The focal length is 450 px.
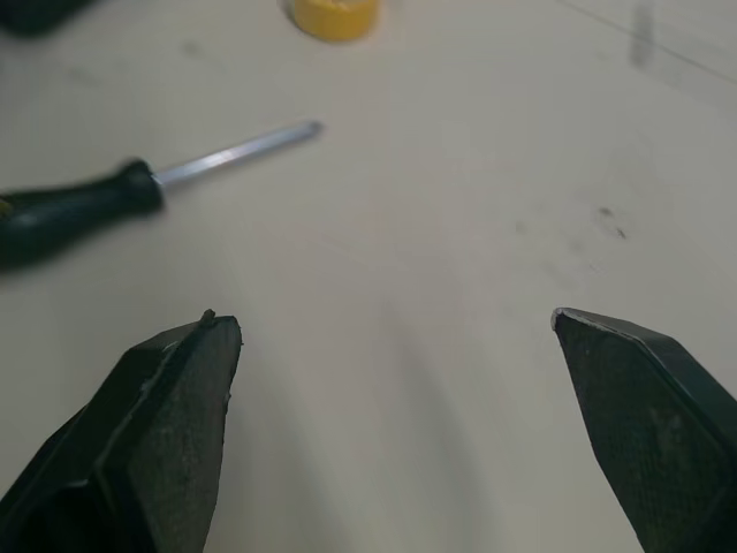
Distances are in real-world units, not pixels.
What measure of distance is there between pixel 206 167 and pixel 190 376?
5.04 inches

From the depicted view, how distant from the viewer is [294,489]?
0.13 m

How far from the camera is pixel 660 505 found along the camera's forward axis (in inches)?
2.56

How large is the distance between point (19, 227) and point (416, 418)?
0.15 m

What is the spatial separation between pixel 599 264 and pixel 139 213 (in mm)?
178

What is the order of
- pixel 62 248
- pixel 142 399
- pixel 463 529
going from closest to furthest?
pixel 142 399 < pixel 463 529 < pixel 62 248

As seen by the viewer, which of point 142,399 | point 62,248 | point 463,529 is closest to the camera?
point 142,399

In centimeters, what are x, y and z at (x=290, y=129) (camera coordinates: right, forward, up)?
(-3.3, 18.9, 6.2)

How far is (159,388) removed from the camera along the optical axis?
0.06 meters

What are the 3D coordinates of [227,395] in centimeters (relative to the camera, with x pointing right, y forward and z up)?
(-2.9, 9.1, -2.4)

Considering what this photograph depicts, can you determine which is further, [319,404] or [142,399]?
[319,404]

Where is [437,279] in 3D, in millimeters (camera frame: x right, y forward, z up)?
(25, 167, -1)

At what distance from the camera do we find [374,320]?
15.9cm

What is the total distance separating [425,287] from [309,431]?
64 millimetres

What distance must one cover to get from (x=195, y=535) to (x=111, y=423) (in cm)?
2.4

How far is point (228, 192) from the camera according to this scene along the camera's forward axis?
17.5 centimetres

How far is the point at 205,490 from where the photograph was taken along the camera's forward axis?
7.4cm

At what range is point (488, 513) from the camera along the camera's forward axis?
0.416ft

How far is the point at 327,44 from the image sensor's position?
0.691 feet

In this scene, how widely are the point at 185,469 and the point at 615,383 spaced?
71 mm

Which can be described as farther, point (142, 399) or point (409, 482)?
point (409, 482)

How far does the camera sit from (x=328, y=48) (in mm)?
210

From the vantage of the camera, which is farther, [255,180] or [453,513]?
[255,180]
